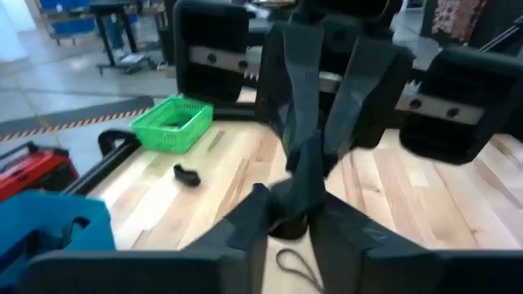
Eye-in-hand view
The blue basket at (37,213) sits 36 cm from the gripper's fingertips.
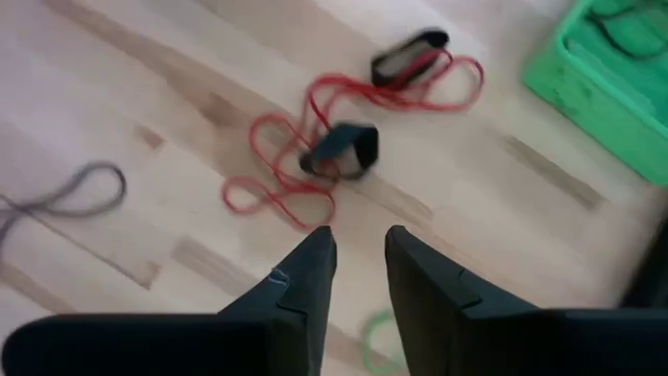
The green basket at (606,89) sits 18 cm from the gripper's fingertips.
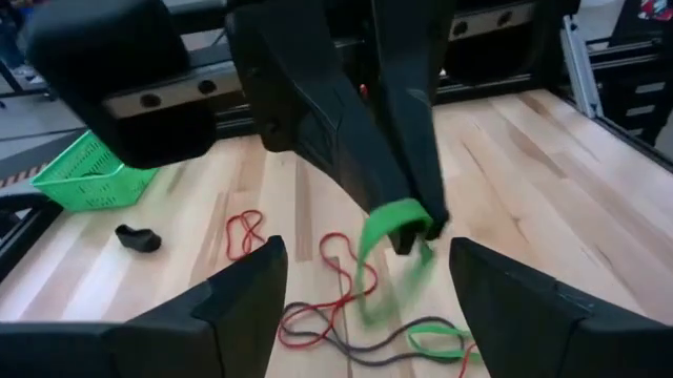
The green basket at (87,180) sits 42 cm from the gripper's fingertips.
